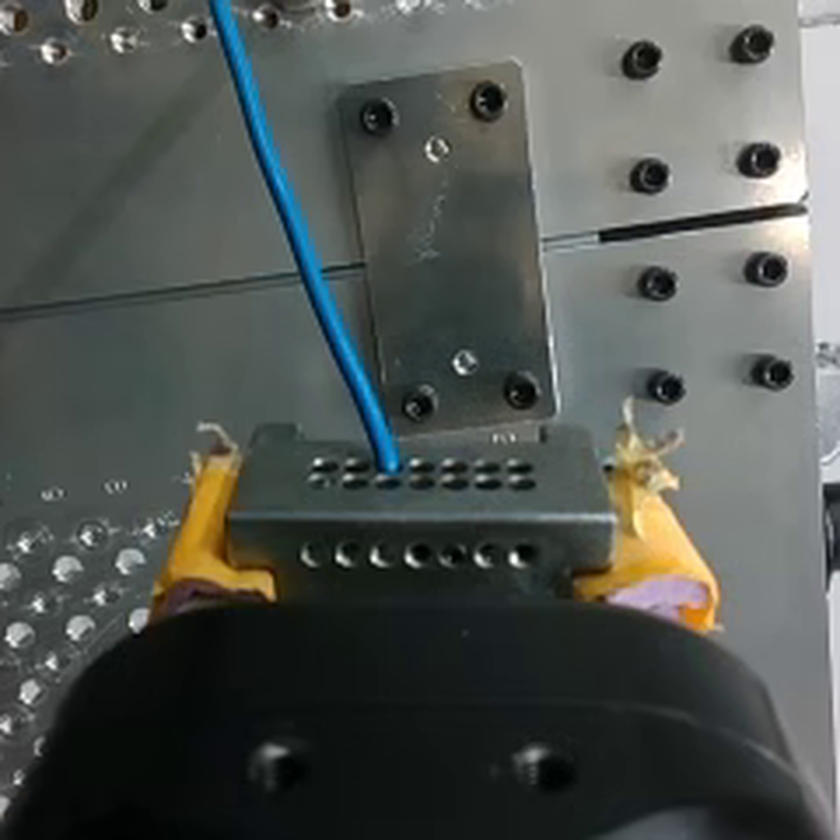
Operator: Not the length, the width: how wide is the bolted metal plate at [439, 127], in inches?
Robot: About 2.0 inches
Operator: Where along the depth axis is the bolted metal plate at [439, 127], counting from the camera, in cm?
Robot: About 29.2 centimeters
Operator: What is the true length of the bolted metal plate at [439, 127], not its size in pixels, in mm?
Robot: About 99 millimeters
